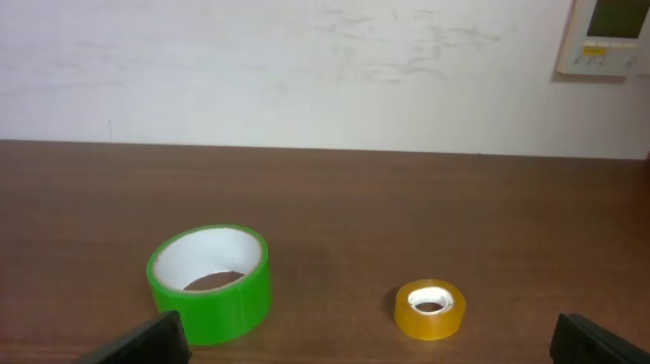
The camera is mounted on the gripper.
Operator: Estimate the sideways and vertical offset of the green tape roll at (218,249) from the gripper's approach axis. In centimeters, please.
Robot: Left: 13.7 centimeters, then down: 11.7 centimeters
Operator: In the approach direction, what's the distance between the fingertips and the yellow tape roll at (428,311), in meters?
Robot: Around 0.177 meters
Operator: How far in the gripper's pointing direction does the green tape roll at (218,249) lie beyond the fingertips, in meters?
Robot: Around 0.214 meters
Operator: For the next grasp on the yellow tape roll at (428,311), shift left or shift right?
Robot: Right
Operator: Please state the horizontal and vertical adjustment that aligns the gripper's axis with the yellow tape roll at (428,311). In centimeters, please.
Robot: Right: 4.7 centimeters, then down: 15.4 centimeters
